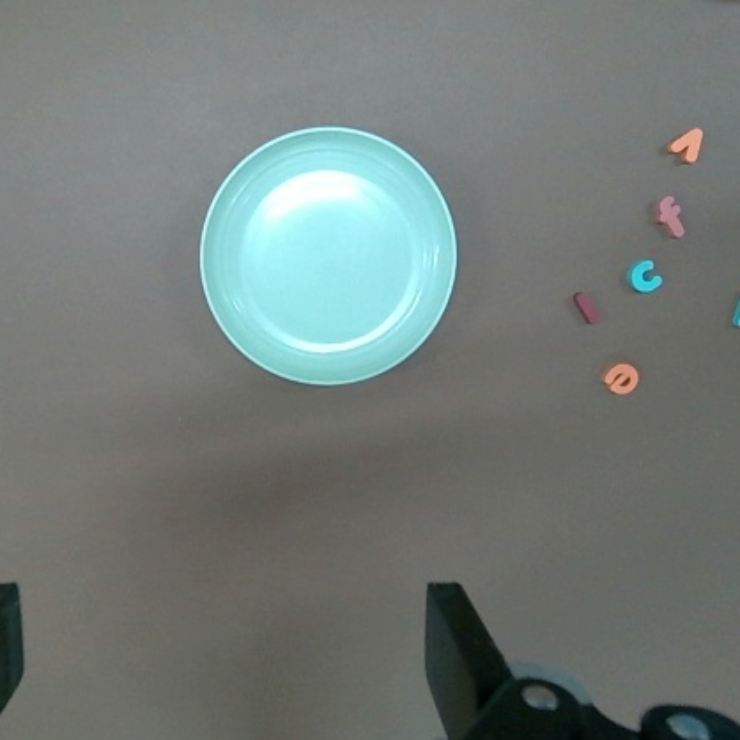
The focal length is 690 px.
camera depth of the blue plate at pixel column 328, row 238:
0.54 m
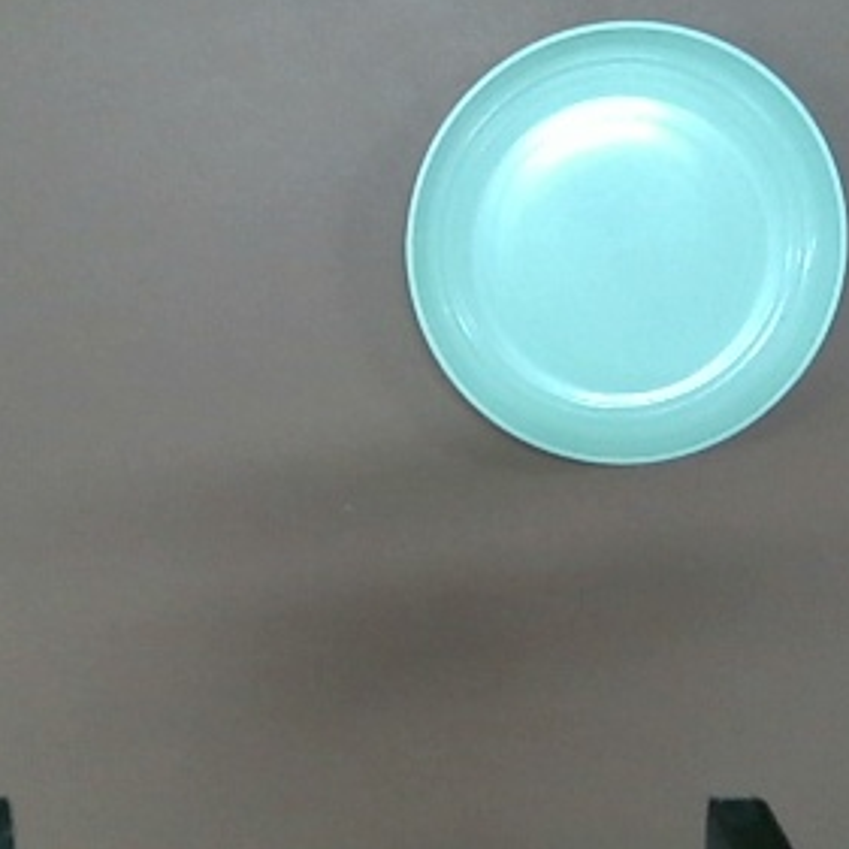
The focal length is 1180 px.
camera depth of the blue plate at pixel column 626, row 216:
0.54 m
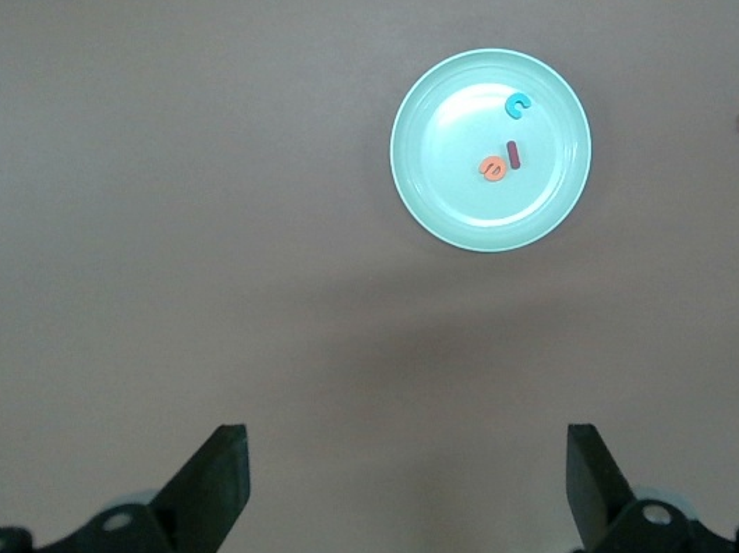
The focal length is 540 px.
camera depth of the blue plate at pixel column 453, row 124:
0.54 m
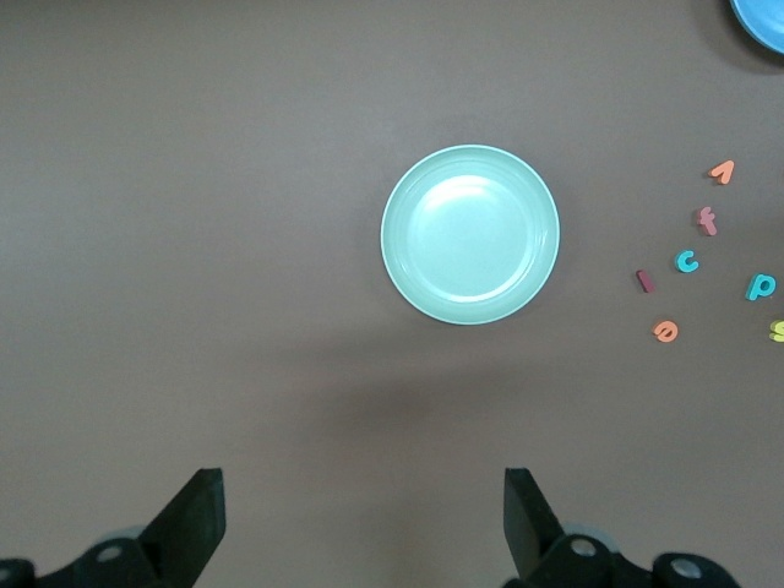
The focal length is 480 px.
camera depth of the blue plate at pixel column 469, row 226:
0.54 m
